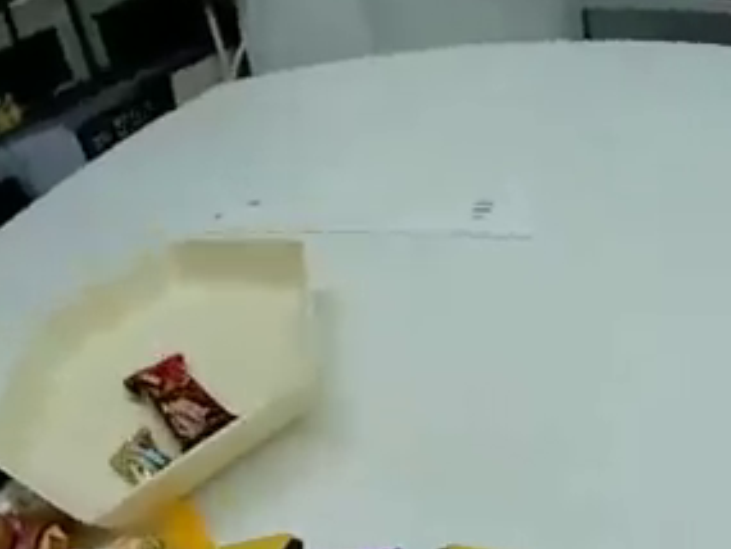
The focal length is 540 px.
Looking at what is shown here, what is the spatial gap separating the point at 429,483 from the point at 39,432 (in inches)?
8.83

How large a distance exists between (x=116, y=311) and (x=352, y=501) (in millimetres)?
227

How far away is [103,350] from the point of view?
1.065 ft

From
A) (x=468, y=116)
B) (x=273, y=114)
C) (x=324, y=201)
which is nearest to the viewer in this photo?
(x=324, y=201)

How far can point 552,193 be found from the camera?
372 millimetres

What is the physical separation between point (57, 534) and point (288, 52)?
101.31 inches

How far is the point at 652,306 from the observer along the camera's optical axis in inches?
9.96

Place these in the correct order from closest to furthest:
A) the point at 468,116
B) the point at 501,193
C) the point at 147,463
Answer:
the point at 147,463
the point at 501,193
the point at 468,116

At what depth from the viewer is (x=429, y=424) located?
0.228m

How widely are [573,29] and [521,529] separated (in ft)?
8.141

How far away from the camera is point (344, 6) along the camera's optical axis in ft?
7.373

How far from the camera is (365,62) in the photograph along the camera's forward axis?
90.9 centimetres

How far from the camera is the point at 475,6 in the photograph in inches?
89.36

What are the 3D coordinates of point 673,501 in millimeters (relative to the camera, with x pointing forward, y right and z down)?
(165, 115, 83)

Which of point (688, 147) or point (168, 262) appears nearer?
point (168, 262)

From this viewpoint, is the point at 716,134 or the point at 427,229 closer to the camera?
the point at 427,229

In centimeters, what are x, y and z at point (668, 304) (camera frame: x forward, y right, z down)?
(25.1, 15.8, 1.4)

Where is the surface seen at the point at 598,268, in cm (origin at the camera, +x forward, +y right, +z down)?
(29.0, 13.3, -0.5)

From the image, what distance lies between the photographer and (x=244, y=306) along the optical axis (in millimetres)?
323

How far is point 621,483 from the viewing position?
179 mm

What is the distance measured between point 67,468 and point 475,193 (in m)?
0.327

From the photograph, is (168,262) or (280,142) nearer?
(168,262)

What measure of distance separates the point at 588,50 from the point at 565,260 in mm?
576
